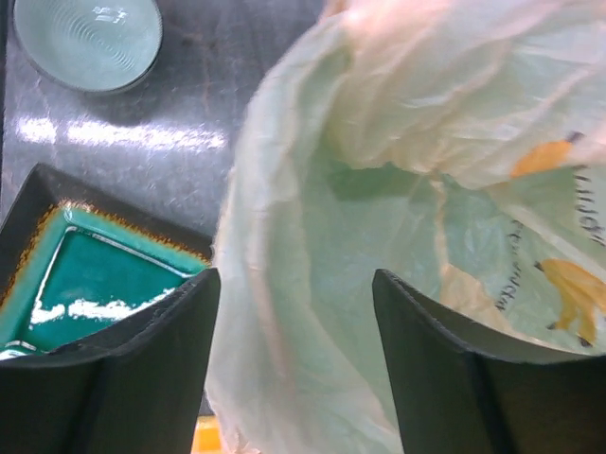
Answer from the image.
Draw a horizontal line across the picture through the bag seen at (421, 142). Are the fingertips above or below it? Below
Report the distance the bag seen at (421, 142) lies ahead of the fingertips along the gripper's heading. 9.7 centimetres
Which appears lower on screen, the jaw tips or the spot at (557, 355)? The spot at (557, 355)
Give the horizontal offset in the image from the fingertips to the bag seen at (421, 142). Right by 7.3 centimetres
